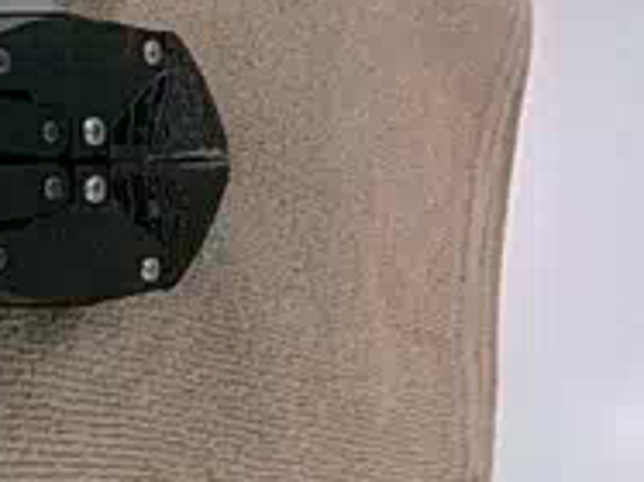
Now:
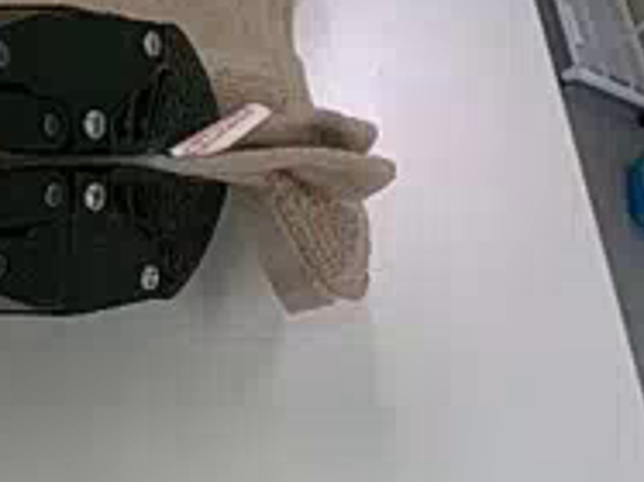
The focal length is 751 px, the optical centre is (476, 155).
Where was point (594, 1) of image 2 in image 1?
hidden
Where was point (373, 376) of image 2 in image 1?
out of view
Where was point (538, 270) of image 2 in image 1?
out of view
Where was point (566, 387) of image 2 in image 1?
out of view
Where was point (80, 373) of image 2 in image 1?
out of view
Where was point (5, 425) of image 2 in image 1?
out of view
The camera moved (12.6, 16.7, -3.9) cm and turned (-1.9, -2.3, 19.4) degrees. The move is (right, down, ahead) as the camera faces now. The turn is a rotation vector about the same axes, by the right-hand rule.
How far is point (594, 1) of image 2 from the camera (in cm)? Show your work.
In image 1: hidden, so can't triangulate
Depth ≈ 227.4 cm
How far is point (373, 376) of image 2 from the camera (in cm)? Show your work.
In image 1: out of view, so can't triangulate
Depth ≈ 25.5 cm
